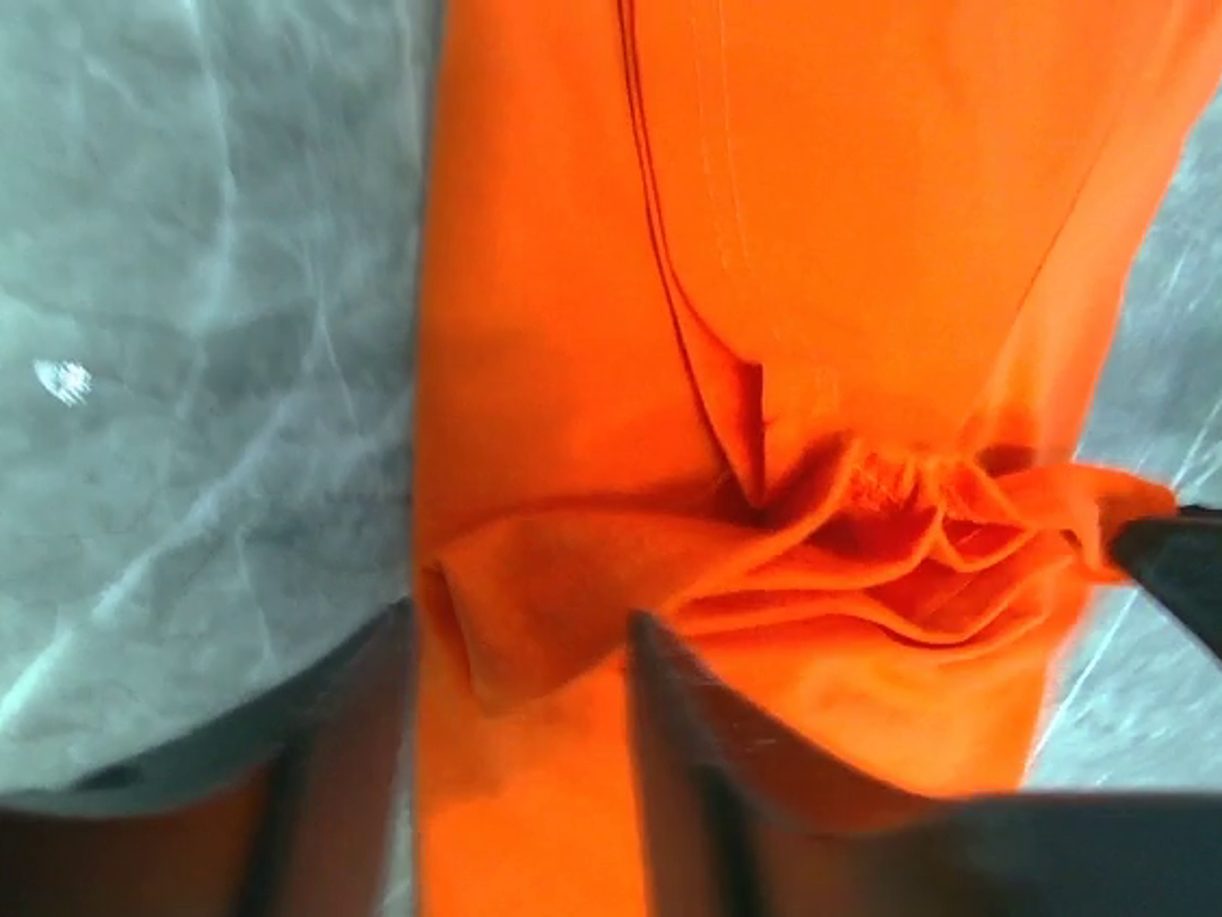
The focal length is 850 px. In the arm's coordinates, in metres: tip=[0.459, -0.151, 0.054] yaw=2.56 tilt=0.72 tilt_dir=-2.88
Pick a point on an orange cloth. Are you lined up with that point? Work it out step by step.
Orange cloth: at (776, 269)
Going straight down, the gripper lands at: (456, 570)
Error right in the image ≈ 0.079 m
Error up in the image ≈ 0.057 m
Image right, in the arm's axes = (cos(yaw), sin(yaw)) = (cos(2.56), sin(2.56)) = (-0.836, 0.549)
Image up, in the arm's axes = (-sin(yaw), cos(yaw)) = (-0.549, -0.836)
Move = error right × image right + error up × image up = 0.079 × (-0.836, 0.549) + 0.057 × (-0.549, -0.836) = (-0.097, -0.004) m
New position = tip + move = (0.459, -0.151) + (-0.097, -0.004) = (0.362, -0.155) m
Length of the move = √((-0.097)² + (-0.004)²) = 0.097 m
Lined up (within 0.02 m)? 0.097 ≥ 0.02, so no
